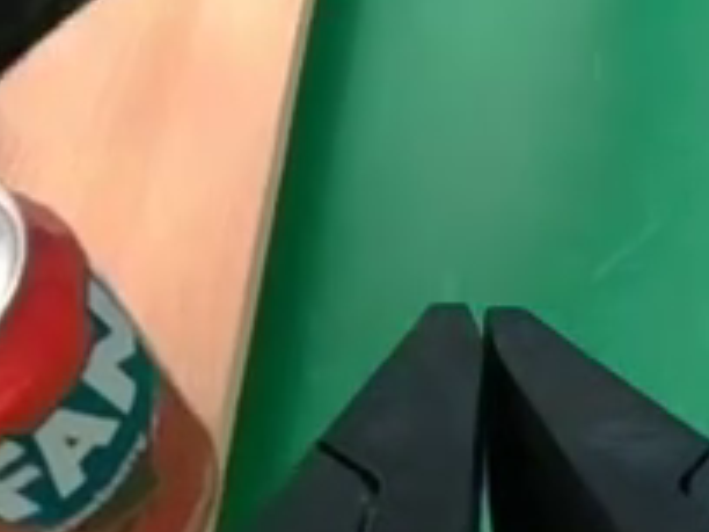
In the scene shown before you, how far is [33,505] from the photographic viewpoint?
244 millimetres

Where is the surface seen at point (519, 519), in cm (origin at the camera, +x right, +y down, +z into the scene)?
(1.3, 1.9, 8.8)

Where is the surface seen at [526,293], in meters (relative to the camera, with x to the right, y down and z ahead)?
(0.057, 0.009, 0.373)

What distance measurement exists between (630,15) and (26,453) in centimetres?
30.0

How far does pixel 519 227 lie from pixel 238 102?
0.348ft

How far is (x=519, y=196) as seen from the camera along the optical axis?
15.59 inches

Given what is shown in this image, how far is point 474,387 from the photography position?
87mm

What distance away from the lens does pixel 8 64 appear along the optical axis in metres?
0.264

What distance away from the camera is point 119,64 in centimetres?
41.1

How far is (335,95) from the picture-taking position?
0.443 meters

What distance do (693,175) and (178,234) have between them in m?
0.176

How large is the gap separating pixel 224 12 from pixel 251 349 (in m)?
0.127

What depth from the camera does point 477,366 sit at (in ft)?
0.298

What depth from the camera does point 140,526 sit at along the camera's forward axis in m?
0.275

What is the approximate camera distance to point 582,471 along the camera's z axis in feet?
0.238

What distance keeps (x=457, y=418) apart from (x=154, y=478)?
20.2 cm

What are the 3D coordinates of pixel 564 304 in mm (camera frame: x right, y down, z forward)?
(68, 12, 367)

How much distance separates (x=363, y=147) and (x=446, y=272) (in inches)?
2.68
